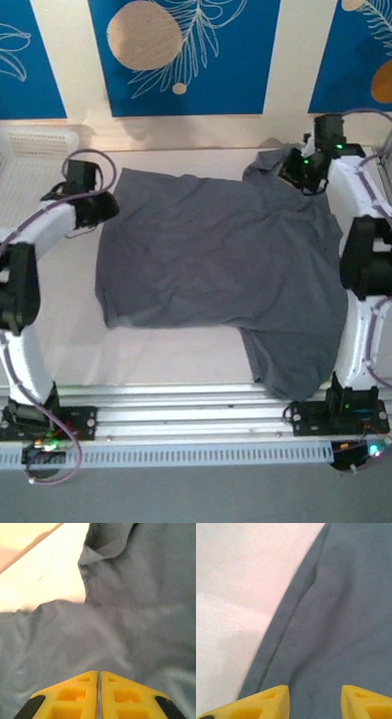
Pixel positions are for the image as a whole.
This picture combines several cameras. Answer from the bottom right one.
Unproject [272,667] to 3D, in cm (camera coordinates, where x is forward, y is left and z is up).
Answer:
(16.4, 1.8, -3.9)

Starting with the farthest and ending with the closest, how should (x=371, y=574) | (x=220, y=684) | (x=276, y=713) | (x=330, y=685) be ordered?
(x=371, y=574) > (x=330, y=685) > (x=220, y=684) > (x=276, y=713)

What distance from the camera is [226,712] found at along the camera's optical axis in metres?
0.068

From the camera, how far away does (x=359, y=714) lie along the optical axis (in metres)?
0.062

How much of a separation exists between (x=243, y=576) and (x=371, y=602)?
129 mm

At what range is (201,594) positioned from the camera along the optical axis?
15.7 cm

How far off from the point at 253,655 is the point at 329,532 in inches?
5.52

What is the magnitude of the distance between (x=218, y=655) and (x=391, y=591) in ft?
0.608

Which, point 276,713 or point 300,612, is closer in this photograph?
point 276,713

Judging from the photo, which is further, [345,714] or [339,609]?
[339,609]

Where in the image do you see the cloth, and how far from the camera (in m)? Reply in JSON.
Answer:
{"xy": [376, 618], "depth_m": 0.195}

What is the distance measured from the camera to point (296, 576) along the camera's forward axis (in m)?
0.178

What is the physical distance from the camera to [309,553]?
184 millimetres

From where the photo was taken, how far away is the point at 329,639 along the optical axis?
17.9 cm

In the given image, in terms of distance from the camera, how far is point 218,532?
16.5cm

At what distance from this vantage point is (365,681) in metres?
0.184

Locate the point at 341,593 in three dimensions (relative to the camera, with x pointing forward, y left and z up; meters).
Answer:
(0.188, -0.048, 0.027)

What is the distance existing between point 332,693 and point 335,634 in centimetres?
5.5
